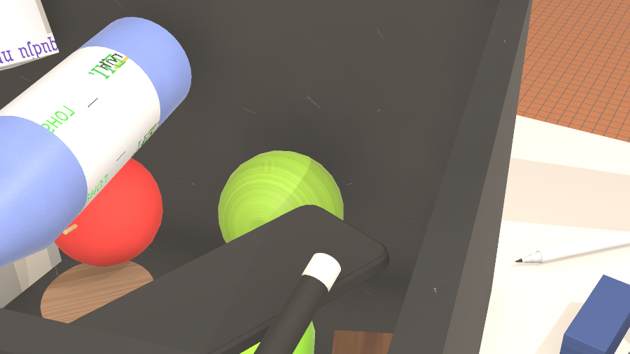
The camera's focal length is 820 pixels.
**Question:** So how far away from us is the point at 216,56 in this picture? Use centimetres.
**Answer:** 48.6 centimetres.

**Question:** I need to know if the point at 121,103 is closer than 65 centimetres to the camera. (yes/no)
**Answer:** yes

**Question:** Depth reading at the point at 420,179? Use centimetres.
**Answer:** Estimated at 49.1 centimetres.

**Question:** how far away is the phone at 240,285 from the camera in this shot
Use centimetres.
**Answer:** 37.9 centimetres or so.

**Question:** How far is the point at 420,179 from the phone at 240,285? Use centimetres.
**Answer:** My estimate is 15.6 centimetres.

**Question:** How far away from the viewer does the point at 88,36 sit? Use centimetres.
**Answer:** Close to 50.6 centimetres.

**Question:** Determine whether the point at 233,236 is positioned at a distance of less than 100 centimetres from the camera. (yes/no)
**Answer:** yes

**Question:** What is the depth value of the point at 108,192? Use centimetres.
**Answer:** I'd say 43.5 centimetres.

